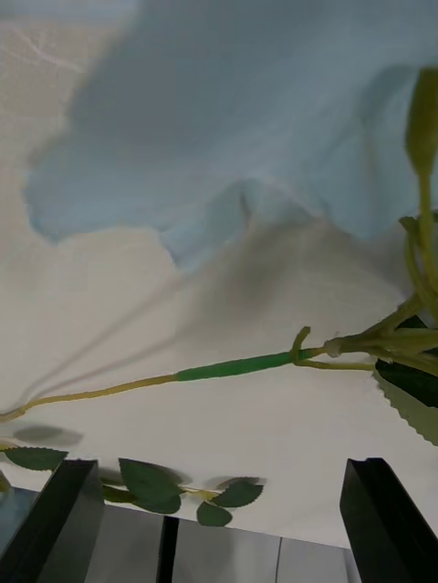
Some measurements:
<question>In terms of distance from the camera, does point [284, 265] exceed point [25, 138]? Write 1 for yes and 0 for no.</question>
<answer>1</answer>
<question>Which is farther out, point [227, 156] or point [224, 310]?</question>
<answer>point [224, 310]</answer>
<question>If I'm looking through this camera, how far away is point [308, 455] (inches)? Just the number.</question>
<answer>8.7</answer>
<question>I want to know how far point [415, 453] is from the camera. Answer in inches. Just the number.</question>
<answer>8.3</answer>
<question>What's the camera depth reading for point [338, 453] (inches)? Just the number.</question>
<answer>8.5</answer>
